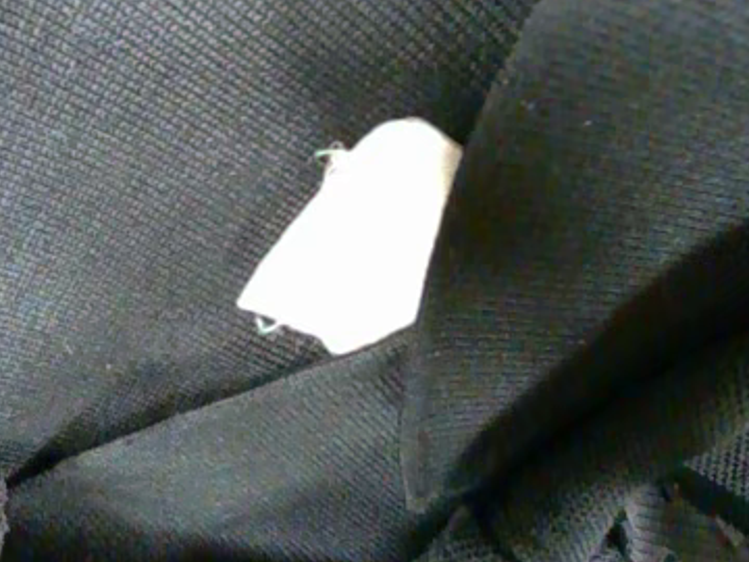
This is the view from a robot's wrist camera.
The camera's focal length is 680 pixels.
Operator: Gripper-frame vertical error to the small white label at x=358, y=257 (mm)? Answer in JSON. Positive means up.
Robot: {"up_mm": 34}
Operator: lateral delta fingertips to the small white label at x=358, y=257
Answer in mm. Answer in JSON. Use signs: + is right.
Robot: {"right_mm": 6}
Operator: depth from camera for the small white label at x=358, y=257
Answer in mm. Answer in JSON.
Robot: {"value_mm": 83}
